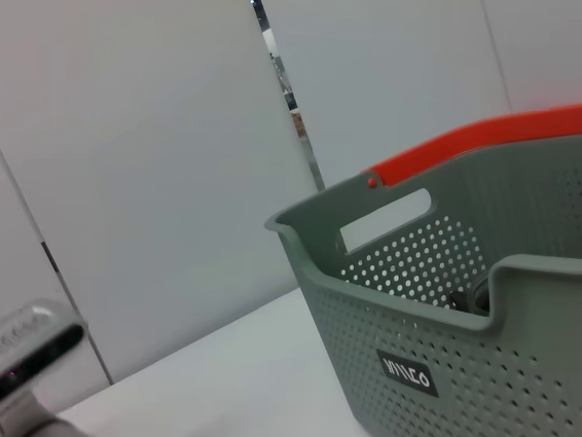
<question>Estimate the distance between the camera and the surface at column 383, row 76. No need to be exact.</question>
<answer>30 in</answer>
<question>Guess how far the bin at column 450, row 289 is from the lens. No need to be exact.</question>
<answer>24 in</answer>
